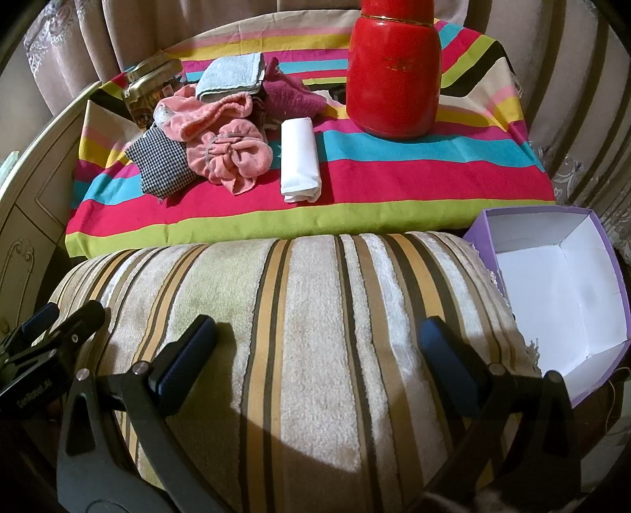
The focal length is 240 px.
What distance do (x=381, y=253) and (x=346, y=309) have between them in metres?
0.051

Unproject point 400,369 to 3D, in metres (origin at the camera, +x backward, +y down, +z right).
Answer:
(-0.093, 0.054, 0.036)

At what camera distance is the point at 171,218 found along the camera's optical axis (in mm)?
262

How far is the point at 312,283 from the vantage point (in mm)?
132

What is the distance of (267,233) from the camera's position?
0.241 metres

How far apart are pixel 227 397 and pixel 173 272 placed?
0.094 metres

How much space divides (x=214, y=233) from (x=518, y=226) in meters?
0.367

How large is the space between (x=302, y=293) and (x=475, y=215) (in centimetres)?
22.0

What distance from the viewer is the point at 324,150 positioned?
293 millimetres

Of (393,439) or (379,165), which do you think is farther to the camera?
(379,165)

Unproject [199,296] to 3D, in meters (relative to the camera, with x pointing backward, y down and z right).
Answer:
(-0.124, 0.028, -0.067)

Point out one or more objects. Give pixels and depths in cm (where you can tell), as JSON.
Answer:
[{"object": "dark magenta cloth", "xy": [292, 93], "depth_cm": 28.2}, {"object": "open purple box", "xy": [560, 292]}, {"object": "white roll", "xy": [300, 160], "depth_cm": 25.5}]

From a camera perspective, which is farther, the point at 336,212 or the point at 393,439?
the point at 336,212

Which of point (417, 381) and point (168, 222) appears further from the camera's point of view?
point (168, 222)

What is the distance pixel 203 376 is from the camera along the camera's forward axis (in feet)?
0.295

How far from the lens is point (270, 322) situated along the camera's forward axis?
11.2 cm

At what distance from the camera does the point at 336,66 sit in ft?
1.606

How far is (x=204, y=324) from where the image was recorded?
0.097 meters
